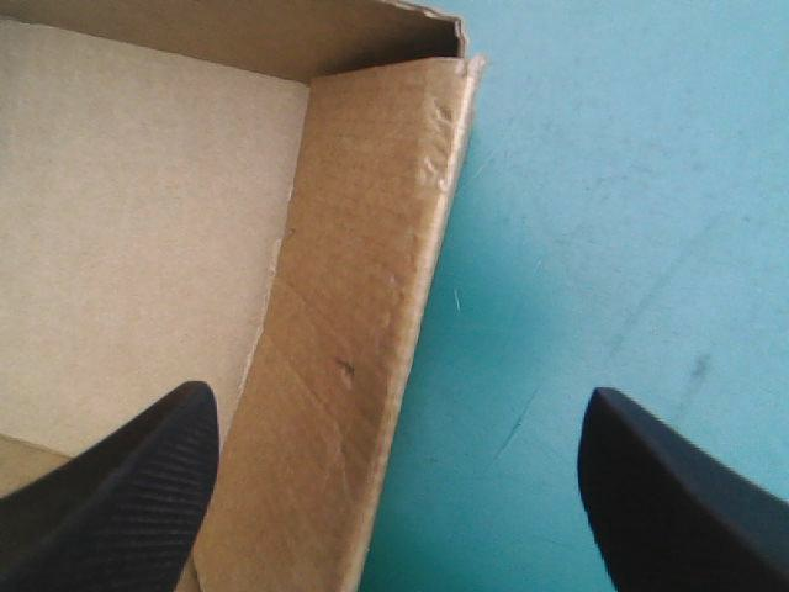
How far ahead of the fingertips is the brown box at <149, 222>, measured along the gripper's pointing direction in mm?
140 mm

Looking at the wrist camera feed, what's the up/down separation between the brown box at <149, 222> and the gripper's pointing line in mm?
up 1 mm

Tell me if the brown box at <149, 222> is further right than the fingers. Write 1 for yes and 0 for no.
0

